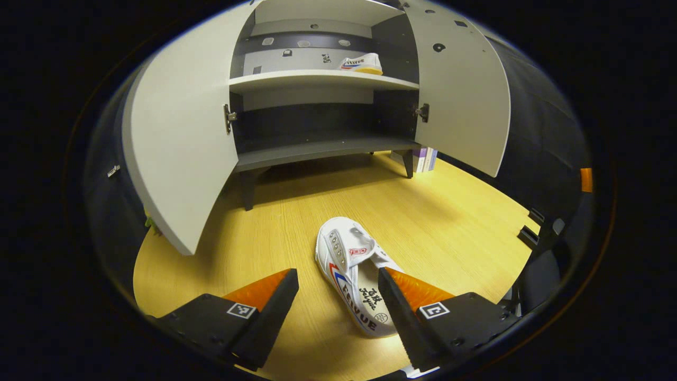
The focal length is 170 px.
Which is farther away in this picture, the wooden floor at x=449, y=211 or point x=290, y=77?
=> The wooden floor at x=449, y=211.
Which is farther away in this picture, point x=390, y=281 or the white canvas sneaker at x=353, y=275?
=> The white canvas sneaker at x=353, y=275.
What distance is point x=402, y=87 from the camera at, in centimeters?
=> Approximately 34.7 centimeters.
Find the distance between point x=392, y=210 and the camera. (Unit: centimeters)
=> Approximately 36.2 centimeters.
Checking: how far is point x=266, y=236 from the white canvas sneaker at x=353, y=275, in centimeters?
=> Approximately 19.5 centimeters.
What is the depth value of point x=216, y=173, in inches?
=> Approximately 7.3 inches.
